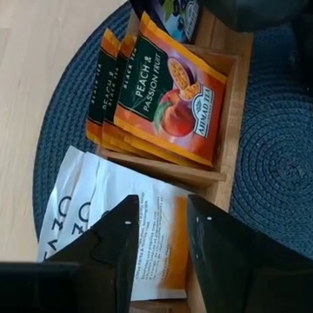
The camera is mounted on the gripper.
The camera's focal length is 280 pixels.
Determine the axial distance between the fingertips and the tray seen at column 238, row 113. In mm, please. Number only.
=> 65
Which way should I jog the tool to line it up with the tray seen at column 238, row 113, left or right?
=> right
